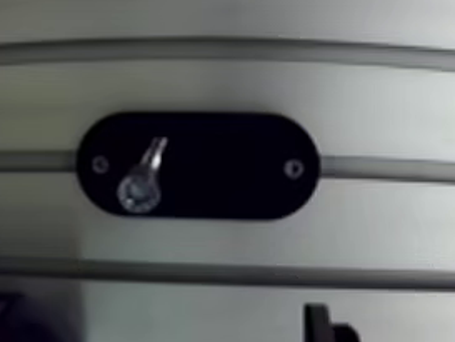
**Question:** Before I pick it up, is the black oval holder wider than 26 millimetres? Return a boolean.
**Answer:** True

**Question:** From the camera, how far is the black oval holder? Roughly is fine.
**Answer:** 266 millimetres

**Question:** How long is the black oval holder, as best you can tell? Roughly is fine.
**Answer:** 105 millimetres

